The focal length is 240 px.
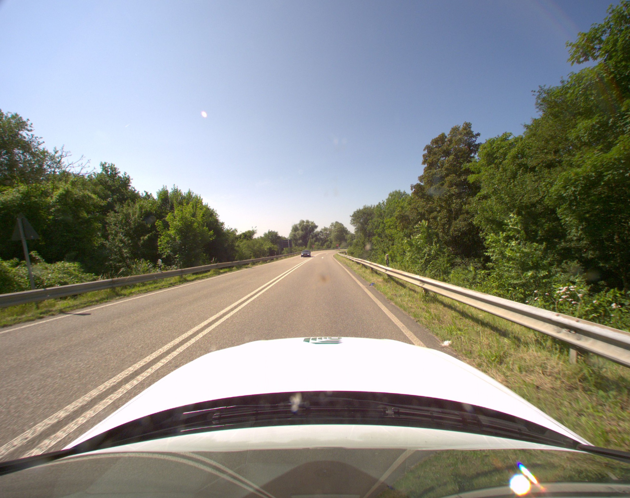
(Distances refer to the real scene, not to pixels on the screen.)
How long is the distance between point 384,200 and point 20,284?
58262 millimetres

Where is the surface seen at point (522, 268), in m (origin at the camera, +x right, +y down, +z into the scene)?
(6.19, 0.64, 7.18)

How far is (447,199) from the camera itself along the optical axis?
20.9 metres

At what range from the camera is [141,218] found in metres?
23.7

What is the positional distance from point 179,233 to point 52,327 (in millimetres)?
16565

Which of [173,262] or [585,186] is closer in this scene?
[585,186]

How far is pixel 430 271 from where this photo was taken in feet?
45.8

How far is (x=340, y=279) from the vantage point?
466 inches

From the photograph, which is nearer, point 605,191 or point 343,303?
point 343,303

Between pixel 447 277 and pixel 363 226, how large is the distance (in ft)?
180

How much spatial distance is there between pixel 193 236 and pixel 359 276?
1584cm

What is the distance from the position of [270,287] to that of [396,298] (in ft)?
16.8

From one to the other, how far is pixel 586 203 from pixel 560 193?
7.94 feet

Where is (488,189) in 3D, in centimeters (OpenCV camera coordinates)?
(800, -274, 1116)

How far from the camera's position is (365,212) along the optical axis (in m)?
67.3

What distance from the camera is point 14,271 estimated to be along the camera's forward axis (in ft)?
28.3

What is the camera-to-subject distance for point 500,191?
426 inches

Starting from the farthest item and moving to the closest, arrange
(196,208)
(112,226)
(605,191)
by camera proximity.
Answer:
(196,208)
(112,226)
(605,191)

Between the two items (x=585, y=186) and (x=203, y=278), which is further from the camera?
(x=203, y=278)

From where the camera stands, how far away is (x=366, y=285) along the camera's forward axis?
9.88m

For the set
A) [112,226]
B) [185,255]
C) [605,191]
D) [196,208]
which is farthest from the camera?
[196,208]

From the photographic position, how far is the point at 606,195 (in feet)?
30.8

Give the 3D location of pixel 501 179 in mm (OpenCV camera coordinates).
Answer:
(8135, -3021, 10547)
